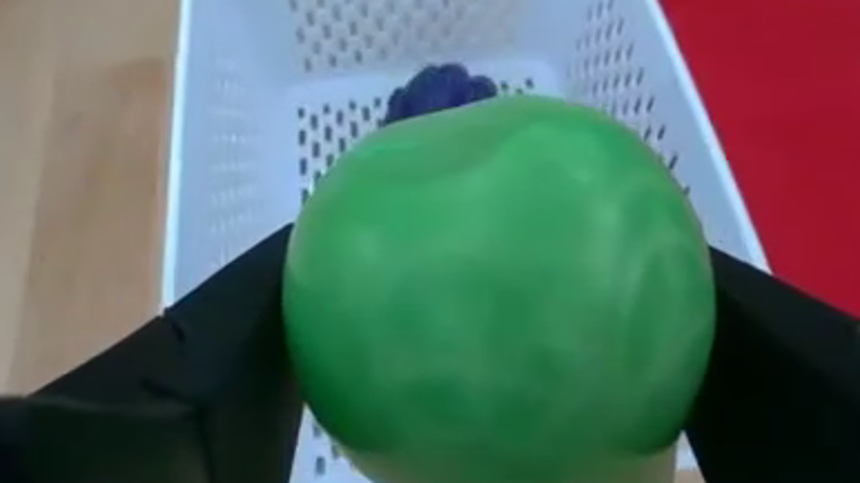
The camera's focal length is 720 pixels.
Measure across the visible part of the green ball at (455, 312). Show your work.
Real span ≈ 4.6 cm
Edge pixels: (283, 308), (713, 320)
Apparent span = √((713 − 283)² + (320 − 308)²) = 430 px
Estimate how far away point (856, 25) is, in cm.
30.7
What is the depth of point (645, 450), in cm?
7.4
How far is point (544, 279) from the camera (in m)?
0.069
